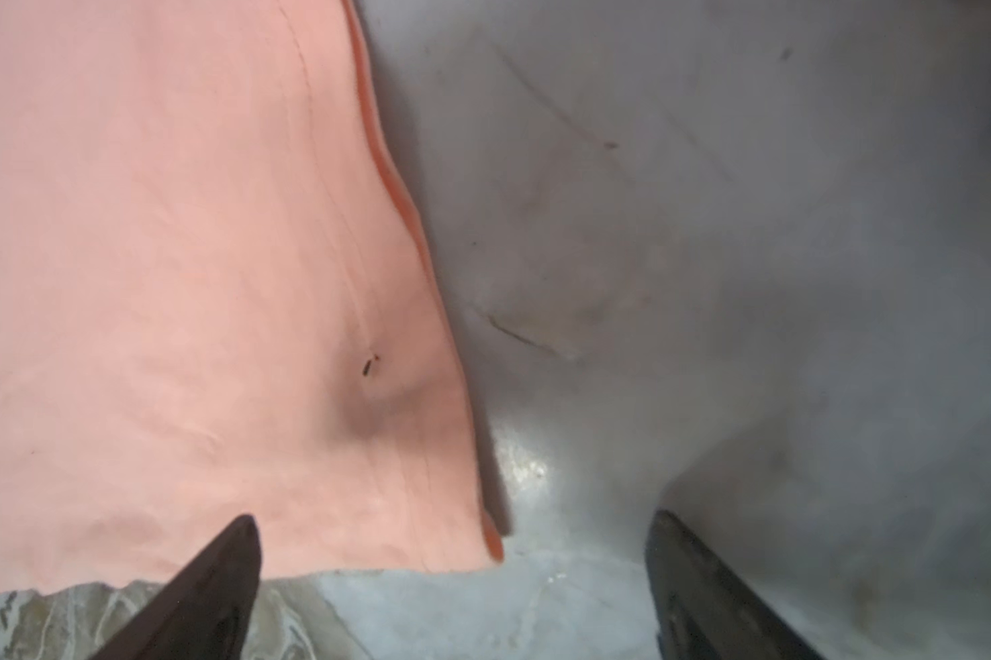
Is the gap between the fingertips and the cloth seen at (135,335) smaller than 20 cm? Yes
